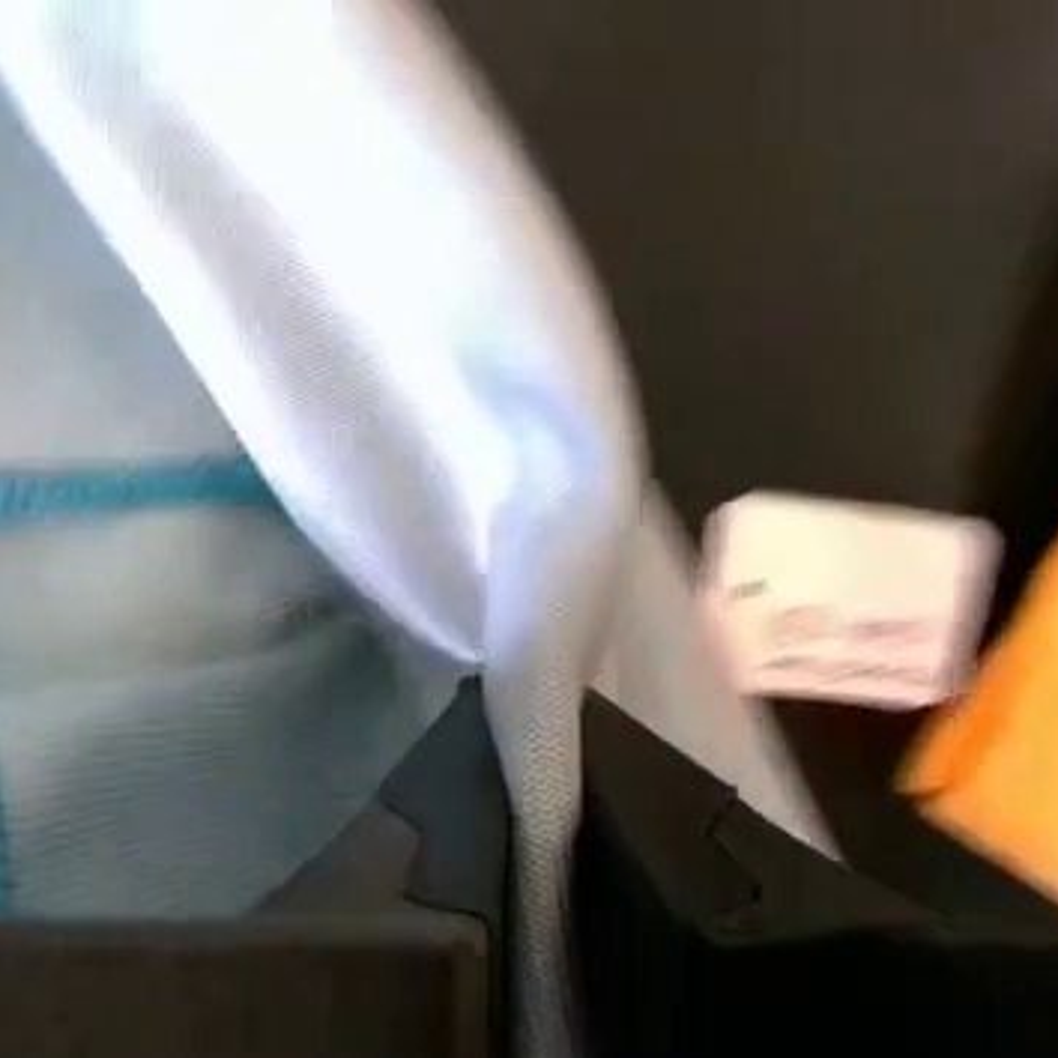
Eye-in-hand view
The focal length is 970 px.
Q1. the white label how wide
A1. 39 millimetres

